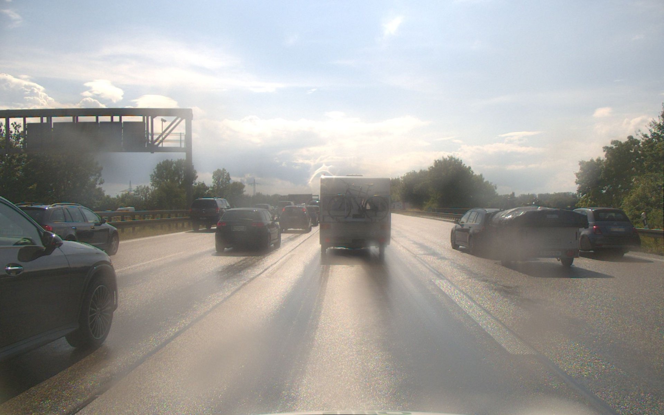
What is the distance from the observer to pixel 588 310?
26.9 feet

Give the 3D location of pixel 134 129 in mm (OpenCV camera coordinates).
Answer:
(-14785, -5154, 40587)

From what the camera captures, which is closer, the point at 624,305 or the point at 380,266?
the point at 624,305

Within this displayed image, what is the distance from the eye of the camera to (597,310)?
815cm

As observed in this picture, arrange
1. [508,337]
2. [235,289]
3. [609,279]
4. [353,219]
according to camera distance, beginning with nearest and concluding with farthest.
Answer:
1. [508,337]
2. [235,289]
3. [609,279]
4. [353,219]

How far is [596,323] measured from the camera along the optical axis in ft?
24.1

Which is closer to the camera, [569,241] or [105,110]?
[569,241]

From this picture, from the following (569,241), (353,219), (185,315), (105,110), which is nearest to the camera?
(185,315)

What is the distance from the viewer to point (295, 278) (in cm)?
1157

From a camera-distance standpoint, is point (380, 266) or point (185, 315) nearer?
point (185, 315)

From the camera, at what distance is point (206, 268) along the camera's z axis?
13.1m

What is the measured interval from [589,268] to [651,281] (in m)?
2.07

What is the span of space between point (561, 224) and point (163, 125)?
3297 cm

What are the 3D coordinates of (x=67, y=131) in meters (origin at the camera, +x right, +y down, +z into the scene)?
(-19.67, -5.05, 40.72)

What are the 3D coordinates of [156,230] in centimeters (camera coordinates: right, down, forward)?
(-942, 129, 2914)

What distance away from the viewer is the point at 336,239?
16.5 m

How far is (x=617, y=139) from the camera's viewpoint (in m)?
39.9

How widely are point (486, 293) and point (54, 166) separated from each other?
61993 mm

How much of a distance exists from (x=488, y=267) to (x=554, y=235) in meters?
1.72

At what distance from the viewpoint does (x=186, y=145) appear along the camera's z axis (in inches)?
1569

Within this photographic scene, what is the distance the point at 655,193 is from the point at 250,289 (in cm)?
2623

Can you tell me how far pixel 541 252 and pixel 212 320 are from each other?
8.77 metres

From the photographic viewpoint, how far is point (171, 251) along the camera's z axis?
18.2 m
